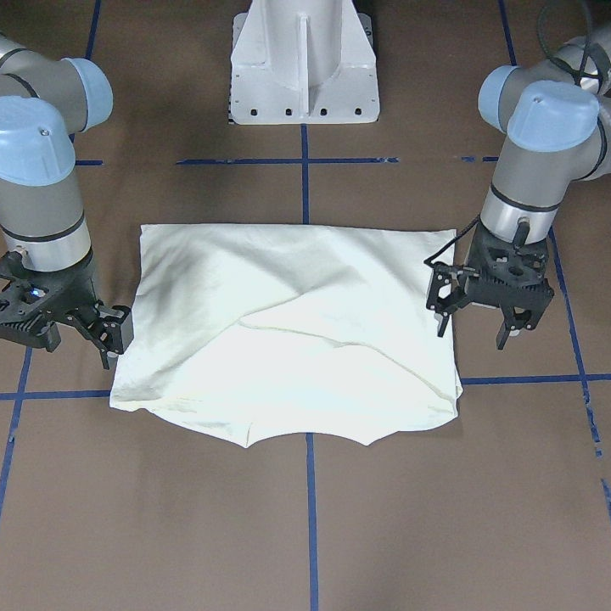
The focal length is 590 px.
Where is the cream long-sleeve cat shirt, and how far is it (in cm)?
(248, 334), 83.1 cm
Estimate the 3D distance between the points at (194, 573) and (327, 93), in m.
0.789
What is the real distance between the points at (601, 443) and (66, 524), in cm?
72.0
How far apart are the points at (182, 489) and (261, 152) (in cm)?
56.4
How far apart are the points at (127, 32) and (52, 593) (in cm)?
95.5
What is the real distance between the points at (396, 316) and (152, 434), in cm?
37.9
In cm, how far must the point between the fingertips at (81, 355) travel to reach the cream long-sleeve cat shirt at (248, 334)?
21.6
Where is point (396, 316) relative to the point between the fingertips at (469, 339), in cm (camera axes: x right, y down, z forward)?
-8.7, -2.9, 9.6
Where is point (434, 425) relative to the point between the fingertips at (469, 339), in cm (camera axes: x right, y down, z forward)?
-4.0, 12.1, 4.8
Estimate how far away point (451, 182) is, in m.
1.001
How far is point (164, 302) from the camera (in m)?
0.844
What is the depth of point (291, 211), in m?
0.957
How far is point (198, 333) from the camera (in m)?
0.847
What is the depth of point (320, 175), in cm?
98.4
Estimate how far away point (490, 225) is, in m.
0.633
